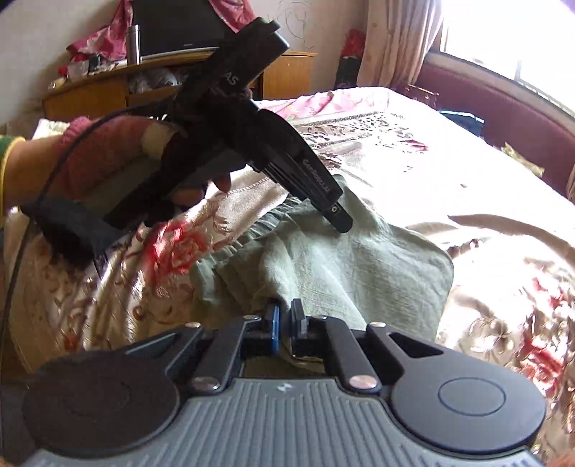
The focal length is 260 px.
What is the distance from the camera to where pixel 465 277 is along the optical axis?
0.926 ft

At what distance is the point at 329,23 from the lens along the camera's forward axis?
1679 mm

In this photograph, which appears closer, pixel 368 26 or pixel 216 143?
pixel 216 143

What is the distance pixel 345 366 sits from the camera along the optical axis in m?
0.062

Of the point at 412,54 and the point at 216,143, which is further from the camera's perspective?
the point at 412,54

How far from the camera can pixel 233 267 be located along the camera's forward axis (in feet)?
0.614

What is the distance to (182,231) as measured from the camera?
1.017 feet

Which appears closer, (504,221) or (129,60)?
(504,221)

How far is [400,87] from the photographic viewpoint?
5.462 feet

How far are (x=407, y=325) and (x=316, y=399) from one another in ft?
0.535

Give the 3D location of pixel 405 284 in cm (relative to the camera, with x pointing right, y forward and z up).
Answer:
(11.6, 23.3, -4.1)

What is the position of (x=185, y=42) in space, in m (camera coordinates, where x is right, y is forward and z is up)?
(-0.533, 1.081, 1.079)

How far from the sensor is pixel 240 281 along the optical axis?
182 mm

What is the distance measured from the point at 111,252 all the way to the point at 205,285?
17.8cm

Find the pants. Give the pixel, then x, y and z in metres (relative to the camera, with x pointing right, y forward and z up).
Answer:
(345,259), at (0.058, 0.245, -0.017)

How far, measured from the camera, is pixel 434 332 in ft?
0.598

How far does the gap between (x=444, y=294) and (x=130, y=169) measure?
0.974ft

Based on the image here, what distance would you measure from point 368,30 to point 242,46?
93.06 inches
